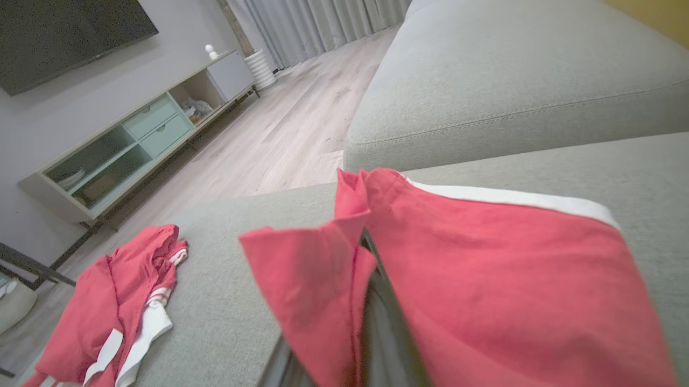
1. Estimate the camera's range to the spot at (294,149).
roughly 1.45 m
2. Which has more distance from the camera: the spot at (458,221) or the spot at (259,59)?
the spot at (259,59)
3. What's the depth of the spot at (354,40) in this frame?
roughly 3.07 m
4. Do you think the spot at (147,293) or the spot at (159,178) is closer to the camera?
the spot at (147,293)
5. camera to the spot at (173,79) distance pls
roughly 2.27 m
